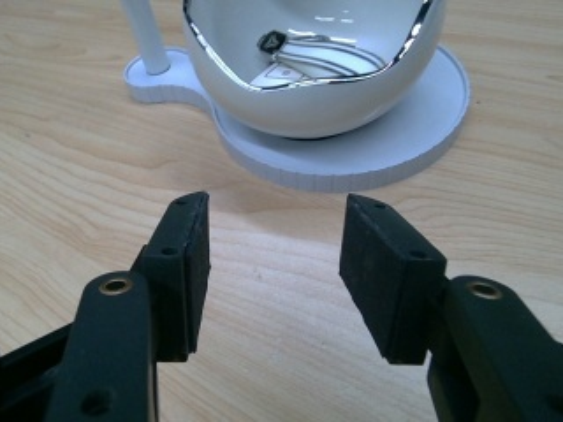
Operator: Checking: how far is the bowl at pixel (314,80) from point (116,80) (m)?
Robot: That's roughly 0.229 m.
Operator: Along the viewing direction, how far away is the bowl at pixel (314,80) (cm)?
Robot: I'd estimate 17.4 cm.
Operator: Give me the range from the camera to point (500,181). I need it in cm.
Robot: 22.1 cm, roughly.
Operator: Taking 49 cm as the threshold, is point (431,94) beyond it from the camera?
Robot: no
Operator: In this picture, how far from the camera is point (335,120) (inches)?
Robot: Around 7.5 in.
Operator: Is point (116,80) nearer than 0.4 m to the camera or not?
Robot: yes
